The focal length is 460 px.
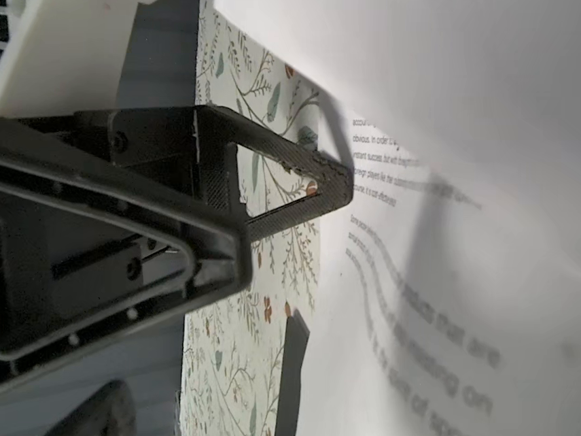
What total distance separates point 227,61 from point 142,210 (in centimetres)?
28.6

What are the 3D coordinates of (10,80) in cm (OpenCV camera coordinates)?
(-8.9, -4.3, 16.2)

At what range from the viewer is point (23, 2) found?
0.167 meters

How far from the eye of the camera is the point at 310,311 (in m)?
0.245

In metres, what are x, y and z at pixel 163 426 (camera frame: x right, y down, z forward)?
(-0.180, 0.286, 0.783)

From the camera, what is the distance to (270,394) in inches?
12.44

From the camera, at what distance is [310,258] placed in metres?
0.240

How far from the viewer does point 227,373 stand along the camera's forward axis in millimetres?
425

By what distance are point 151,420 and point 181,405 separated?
0.376ft

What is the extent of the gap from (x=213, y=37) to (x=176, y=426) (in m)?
0.568

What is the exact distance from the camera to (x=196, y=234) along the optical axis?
0.116 metres

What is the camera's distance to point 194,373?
1.931ft

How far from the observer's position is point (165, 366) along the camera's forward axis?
73.7 cm

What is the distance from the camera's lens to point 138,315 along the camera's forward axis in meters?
0.125

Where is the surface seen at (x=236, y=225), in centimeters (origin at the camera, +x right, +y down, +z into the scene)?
(-1.2, 0.1, 11.2)
